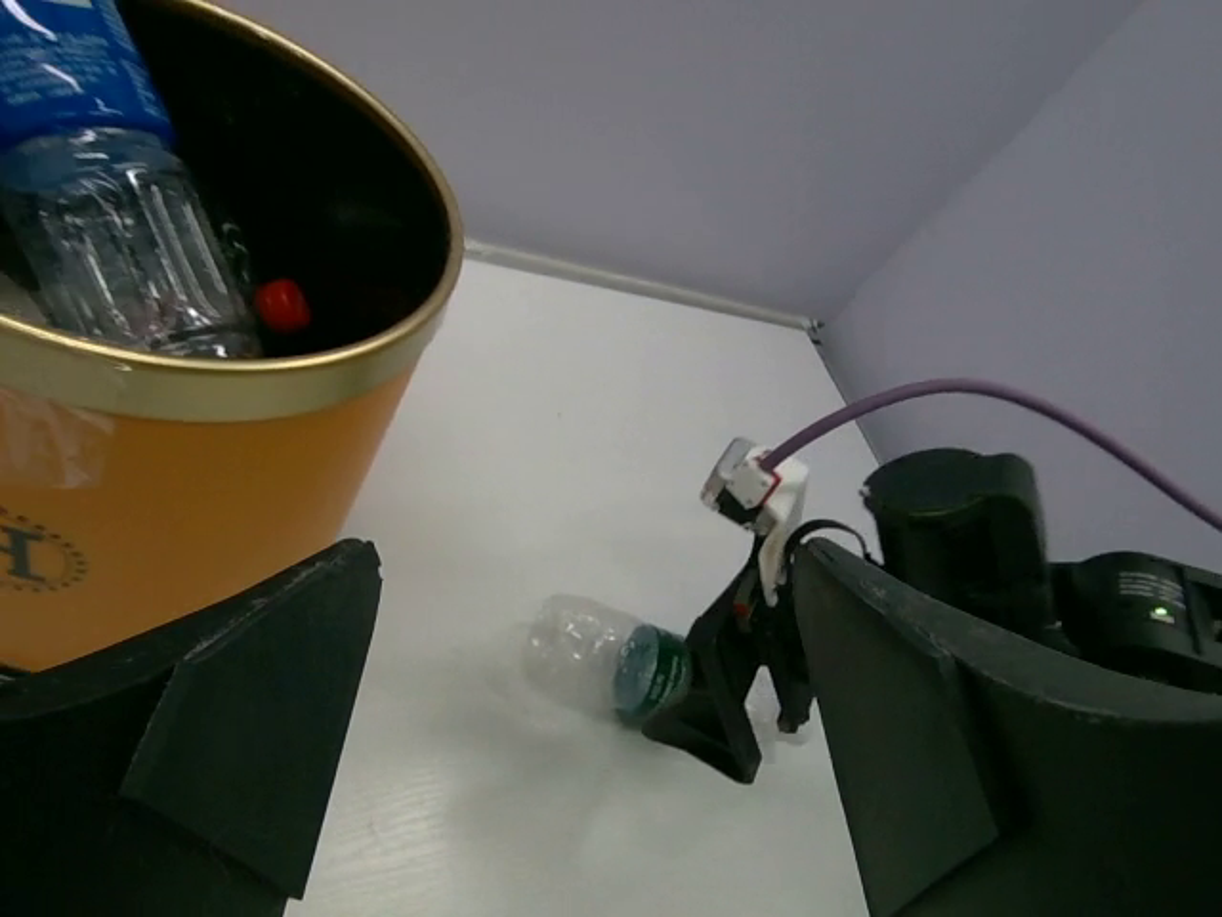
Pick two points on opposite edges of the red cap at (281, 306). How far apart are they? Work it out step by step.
Actual size ≈ 3.1 cm
Opposite edges: (269, 282), (294, 331)
Apparent size = sqrt((294 - 269)^2 + (331 - 282)^2) = 55 px
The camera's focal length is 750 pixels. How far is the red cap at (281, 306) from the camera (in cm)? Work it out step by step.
Distance = focal length * actual size / apparent size = 750 * 3.1 / 55 = 42.3 cm
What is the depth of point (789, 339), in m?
1.003
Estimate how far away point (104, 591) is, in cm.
31.4
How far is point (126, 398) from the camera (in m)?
0.227
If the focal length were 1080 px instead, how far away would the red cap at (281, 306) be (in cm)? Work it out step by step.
Distance = focal length * actual size / apparent size = 1080 * 3.1 / 55 = 60.9 cm
